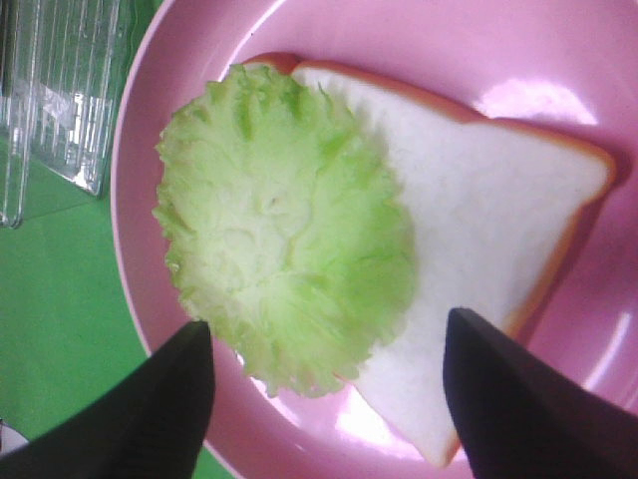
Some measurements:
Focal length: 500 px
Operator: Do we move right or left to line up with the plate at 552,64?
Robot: Right
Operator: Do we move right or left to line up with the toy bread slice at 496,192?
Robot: Right
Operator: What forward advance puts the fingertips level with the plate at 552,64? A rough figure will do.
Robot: 5 cm
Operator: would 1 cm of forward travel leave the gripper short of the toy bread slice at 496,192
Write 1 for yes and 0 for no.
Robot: 1
